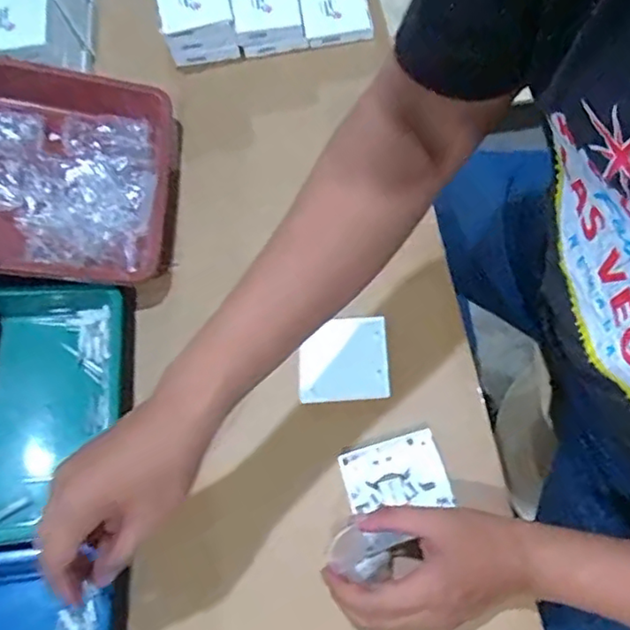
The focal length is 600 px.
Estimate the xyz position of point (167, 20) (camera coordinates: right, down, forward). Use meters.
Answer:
(-0.179, -0.361, 0.745)

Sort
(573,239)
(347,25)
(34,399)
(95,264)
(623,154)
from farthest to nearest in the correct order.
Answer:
(347,25) > (95,264) > (34,399) > (573,239) > (623,154)

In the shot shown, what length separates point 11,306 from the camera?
60.8cm

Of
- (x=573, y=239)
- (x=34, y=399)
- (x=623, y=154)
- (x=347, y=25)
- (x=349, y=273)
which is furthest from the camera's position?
(x=347, y=25)

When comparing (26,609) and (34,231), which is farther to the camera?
(34,231)

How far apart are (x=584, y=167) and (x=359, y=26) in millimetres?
560

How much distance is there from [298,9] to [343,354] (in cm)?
47.6

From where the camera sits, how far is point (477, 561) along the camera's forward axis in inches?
17.35

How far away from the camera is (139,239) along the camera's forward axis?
67.2 cm

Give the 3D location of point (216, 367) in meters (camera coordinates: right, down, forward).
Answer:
(-0.066, 0.035, 0.415)

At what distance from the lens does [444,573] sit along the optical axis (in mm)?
437

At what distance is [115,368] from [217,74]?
1.395ft

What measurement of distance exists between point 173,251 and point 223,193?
3.49 inches

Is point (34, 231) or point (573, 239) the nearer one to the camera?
point (573, 239)

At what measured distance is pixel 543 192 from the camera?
0.64m

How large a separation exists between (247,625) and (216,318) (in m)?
0.31

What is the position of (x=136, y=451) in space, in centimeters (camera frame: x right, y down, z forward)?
(-11.5, 8.9, 40.5)

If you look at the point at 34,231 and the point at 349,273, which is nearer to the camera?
the point at 349,273

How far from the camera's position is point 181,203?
0.68 meters

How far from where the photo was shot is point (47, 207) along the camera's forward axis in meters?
0.66

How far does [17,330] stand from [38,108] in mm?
267

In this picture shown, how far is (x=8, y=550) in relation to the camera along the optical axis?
0.51 m

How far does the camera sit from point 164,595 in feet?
1.76
